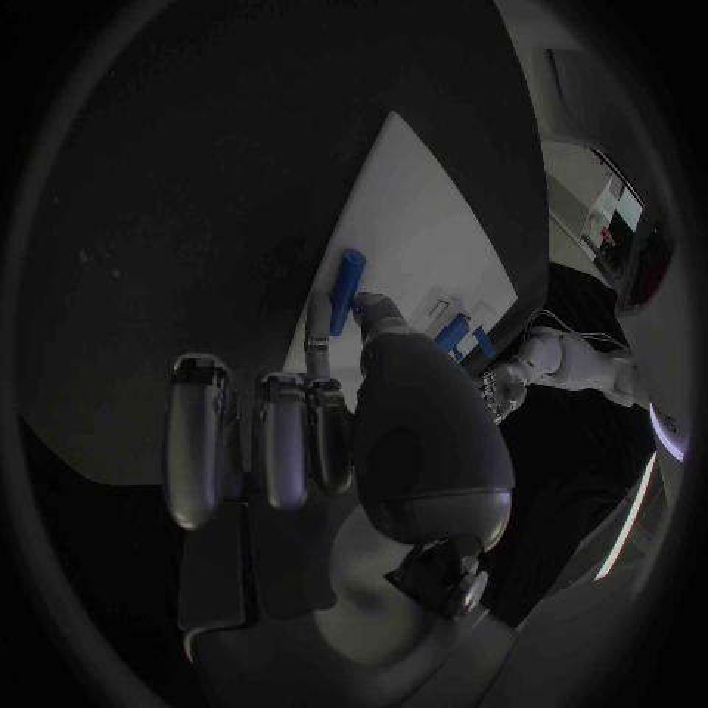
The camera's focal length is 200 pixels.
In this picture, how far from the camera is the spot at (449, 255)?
15.5 cm
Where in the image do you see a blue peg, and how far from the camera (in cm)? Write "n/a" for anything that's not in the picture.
(350, 288), 12.0 cm
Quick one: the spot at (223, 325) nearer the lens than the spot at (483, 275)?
Yes
